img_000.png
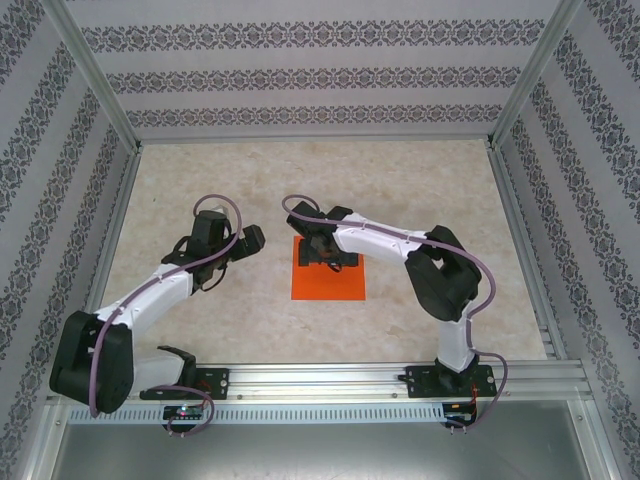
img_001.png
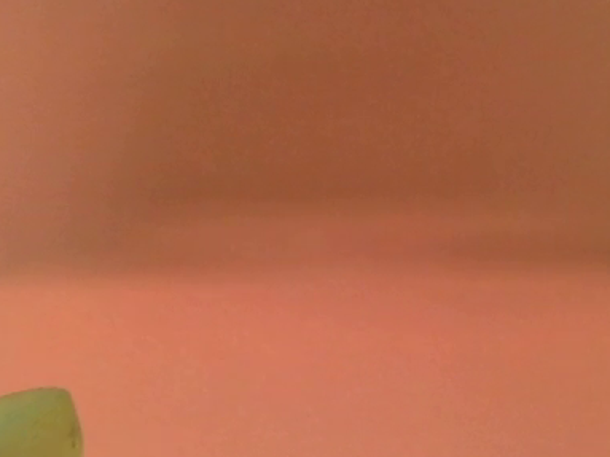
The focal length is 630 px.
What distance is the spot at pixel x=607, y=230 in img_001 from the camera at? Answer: Estimated at 12.2 cm.
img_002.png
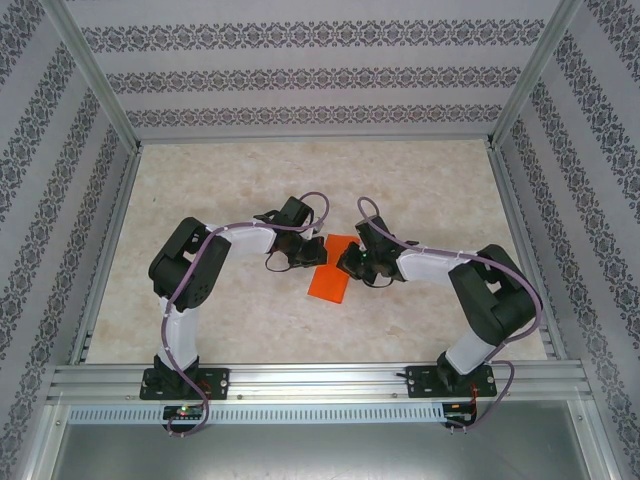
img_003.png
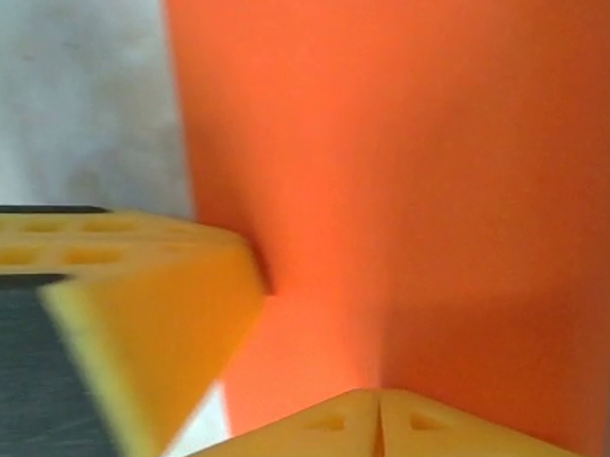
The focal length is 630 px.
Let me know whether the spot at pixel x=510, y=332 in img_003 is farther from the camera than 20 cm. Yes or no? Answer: no
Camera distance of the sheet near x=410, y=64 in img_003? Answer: 8.7 cm.
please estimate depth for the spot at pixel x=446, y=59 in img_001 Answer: Approximately 11.7 cm.
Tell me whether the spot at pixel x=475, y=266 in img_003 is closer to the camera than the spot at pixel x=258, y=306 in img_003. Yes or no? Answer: yes
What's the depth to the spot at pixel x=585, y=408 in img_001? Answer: Around 13.3 cm.
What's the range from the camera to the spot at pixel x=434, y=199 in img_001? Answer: The depth is 12.4 cm.
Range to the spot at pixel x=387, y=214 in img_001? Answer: Maybe 12.5 cm.
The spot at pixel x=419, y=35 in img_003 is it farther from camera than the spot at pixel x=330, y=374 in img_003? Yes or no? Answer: no
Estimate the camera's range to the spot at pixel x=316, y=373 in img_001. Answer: Depth: 13.6 cm.
